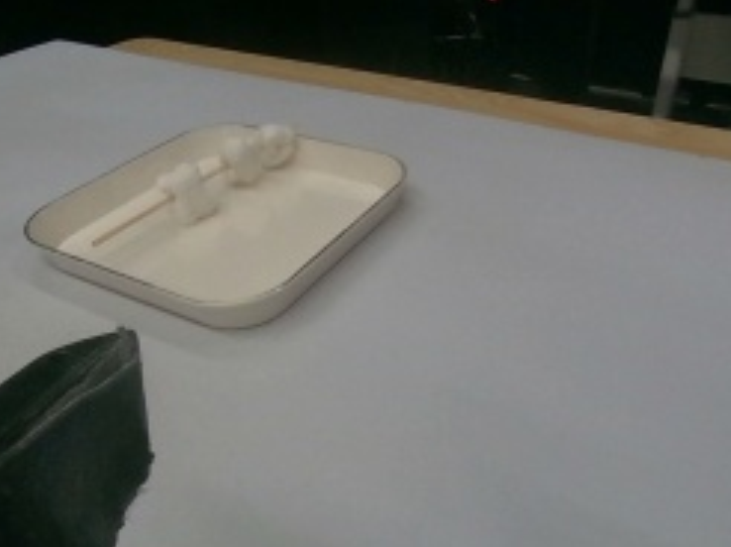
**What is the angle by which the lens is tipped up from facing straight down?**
56 degrees

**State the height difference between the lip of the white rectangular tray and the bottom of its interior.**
0.017 metres

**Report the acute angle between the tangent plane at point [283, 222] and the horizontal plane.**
1 degree

